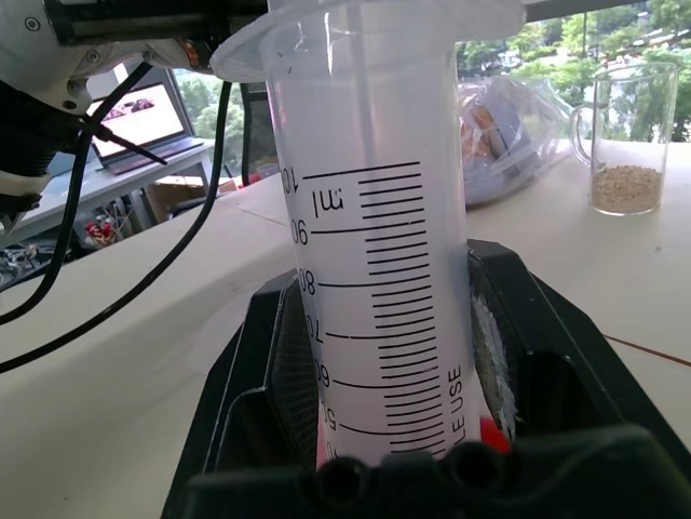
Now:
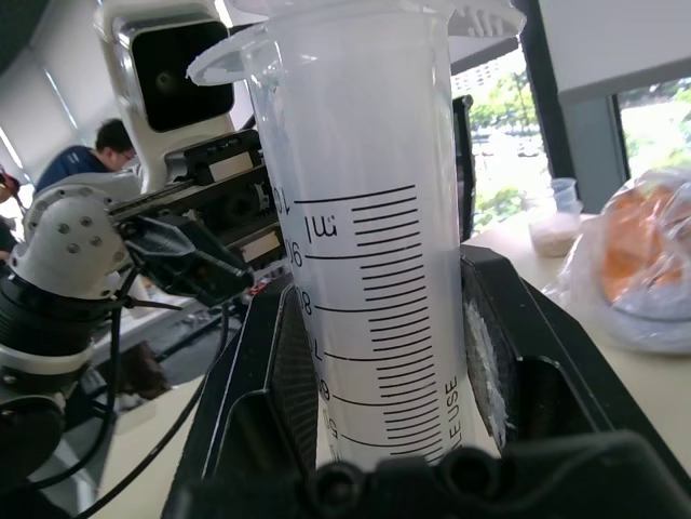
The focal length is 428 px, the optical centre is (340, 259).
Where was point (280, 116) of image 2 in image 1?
moved
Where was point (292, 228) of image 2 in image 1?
moved
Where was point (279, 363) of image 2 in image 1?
on the gripper
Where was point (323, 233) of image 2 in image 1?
moved
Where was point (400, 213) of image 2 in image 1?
moved
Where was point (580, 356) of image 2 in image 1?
on the gripper
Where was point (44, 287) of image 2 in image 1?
out of view
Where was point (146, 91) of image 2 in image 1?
out of view
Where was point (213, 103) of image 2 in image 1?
out of view
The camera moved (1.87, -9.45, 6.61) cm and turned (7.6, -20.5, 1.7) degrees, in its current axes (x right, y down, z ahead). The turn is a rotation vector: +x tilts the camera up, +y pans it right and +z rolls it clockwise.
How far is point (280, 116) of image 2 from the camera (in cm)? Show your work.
In image 1: it moved, so can't triangulate
Depth by eye ≈ 7.5 cm
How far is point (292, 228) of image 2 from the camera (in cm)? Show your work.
In image 1: it moved, so can't triangulate
Depth by eye ≈ 8.0 cm
